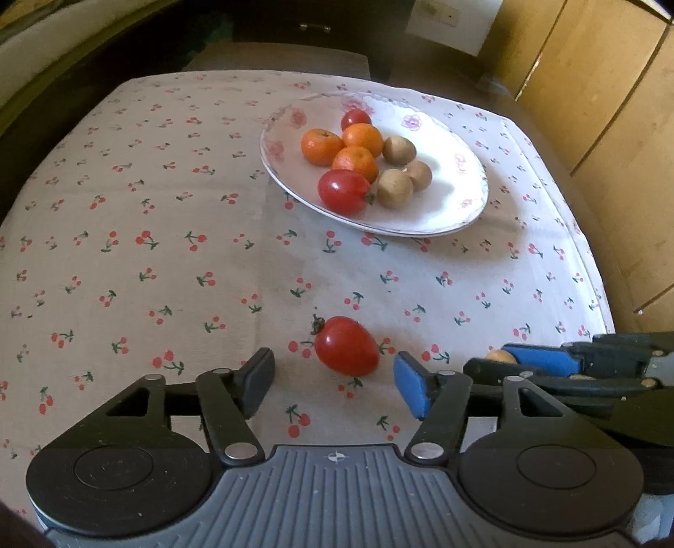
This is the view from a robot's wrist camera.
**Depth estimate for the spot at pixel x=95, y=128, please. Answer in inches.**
About 9.2 in

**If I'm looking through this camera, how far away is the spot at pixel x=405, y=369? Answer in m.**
About 0.129 m

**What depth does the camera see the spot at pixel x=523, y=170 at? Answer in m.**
About 0.312 m

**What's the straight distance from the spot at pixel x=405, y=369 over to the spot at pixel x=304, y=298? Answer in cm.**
About 8.2 cm

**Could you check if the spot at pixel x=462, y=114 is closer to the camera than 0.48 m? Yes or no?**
Yes

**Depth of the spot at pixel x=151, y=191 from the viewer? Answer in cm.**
About 20.6 cm

